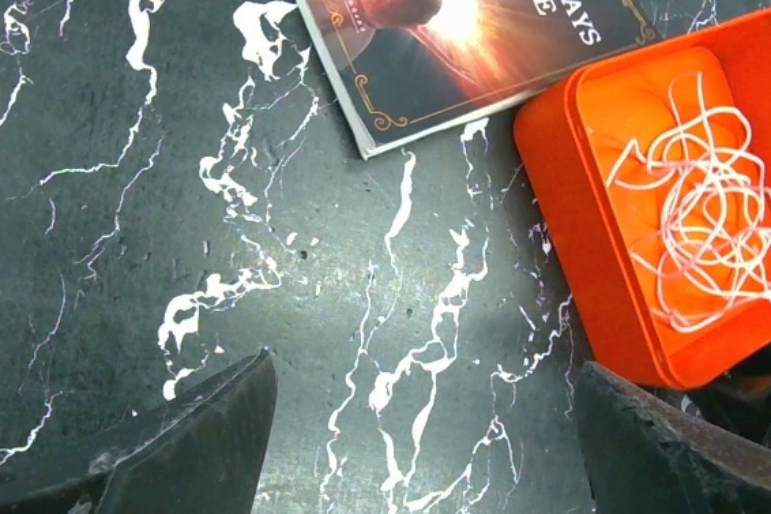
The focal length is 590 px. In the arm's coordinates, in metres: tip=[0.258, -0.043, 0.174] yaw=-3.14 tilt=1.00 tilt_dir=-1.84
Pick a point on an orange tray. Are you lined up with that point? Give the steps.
Orange tray: at (747, 52)
Where the gripper would land if it went straight down: (299, 349)
Error right in the picture ~ 0.290 m
Error up in the picture ~ 0.198 m
Picture right, in the arm's axes = (cos(yaw), sin(yaw)) = (cos(-3.14), sin(-3.14)) = (-1.000, -0.002)
Picture up, in the arm's axes = (-sin(yaw), cos(yaw)) = (0.002, -1.000)
Move = error right * picture right + error up * picture up = 0.290 * (-1.000, -0.002) + 0.198 * (0.002, -1.000) = (-0.290, -0.199) m
Target = tip + move = (0.258, -0.043) + (-0.290, -0.199) = (-0.032, -0.242) m
Distance to move = sqrt((-0.290)**2 + (-0.199)**2) = 0.352 m
Lined up (within 0.02 m)? 0.352 >= 0.02, so no
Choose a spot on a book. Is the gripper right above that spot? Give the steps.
Book: at (446, 38)
Where the gripper would land if it went straight down: (299, 349)
Error right in the picture ~ 0.074 m
Error up in the picture ~ 0.169 m
Picture right, in the arm's axes = (cos(yaw), sin(yaw)) = (cos(-3.14), sin(-3.14)) = (-1.000, -0.002)
Picture up, in the arm's axes = (-sin(yaw), cos(yaw)) = (0.002, -1.000)
Move = error right * picture right + error up * picture up = 0.074 * (-1.000, -0.002) + 0.169 * (0.002, -1.000) = (-0.074, -0.169) m
Target = tip + move = (0.258, -0.043) + (-0.074, -0.169) = (0.184, -0.212) m
Distance to move = sqrt((-0.074)**2 + (-0.169)**2) = 0.184 m
Lined up (within 0.02 m)? 0.184 >= 0.02, so no
